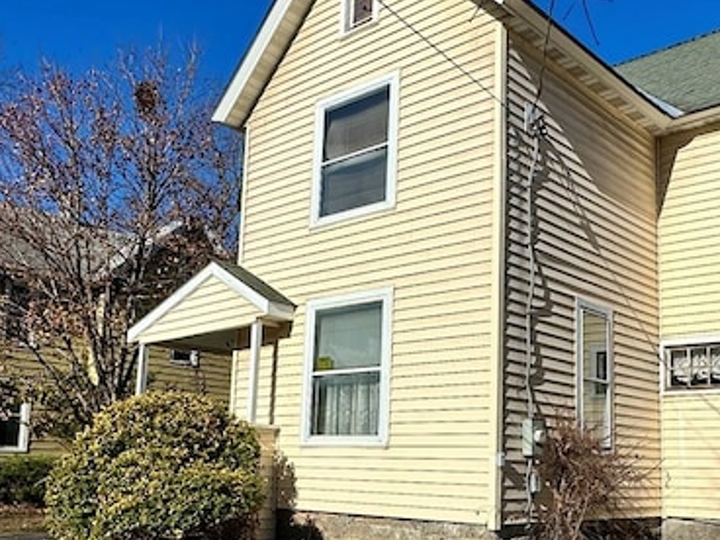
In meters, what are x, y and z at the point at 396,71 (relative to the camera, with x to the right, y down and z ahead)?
(0.50, -2.62, 10.72)

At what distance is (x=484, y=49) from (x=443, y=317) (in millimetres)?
3330

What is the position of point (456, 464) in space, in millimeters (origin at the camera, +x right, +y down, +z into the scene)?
(1080, 2173, 8526)

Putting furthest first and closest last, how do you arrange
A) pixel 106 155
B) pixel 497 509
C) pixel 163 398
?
pixel 106 155, pixel 163 398, pixel 497 509

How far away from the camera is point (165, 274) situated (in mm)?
18321

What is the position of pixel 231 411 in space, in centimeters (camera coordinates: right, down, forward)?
(-178, 199, 1091)

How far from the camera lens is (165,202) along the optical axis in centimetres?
1745

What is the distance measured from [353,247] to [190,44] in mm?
10288

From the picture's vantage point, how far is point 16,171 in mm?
16847

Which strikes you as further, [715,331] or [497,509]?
[715,331]

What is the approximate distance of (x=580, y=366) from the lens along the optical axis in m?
9.64

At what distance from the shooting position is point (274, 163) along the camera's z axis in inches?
484

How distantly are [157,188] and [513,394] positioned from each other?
1107 centimetres

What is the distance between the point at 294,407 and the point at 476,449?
316 cm

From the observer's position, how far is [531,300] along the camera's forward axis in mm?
9034

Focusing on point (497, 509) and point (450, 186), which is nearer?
point (497, 509)

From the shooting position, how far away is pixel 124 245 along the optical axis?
57.2ft

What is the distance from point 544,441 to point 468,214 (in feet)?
9.17

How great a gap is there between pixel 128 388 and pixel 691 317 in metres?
11.3

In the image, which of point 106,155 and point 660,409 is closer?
point 660,409

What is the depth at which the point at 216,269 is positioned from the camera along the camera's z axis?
1135cm

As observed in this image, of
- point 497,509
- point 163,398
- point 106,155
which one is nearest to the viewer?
point 497,509

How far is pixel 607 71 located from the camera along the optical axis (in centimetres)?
1063
